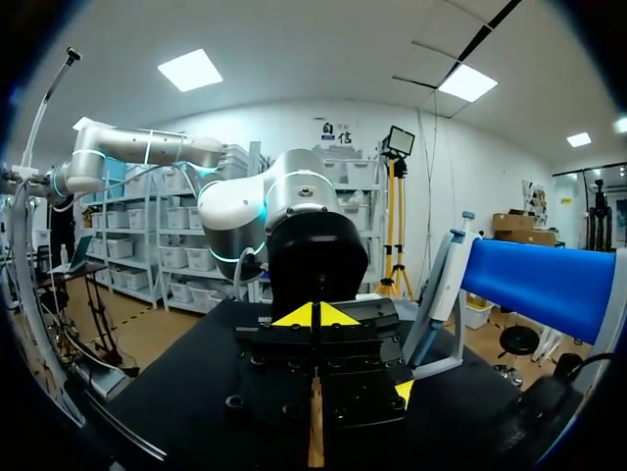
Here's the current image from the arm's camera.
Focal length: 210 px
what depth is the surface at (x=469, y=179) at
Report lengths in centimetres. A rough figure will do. around 235 cm
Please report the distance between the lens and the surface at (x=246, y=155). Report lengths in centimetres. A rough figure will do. around 201 cm
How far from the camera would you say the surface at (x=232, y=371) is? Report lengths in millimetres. around 309 mm
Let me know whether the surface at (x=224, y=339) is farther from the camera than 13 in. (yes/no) yes
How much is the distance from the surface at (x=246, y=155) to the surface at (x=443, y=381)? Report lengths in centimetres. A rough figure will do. around 229 cm
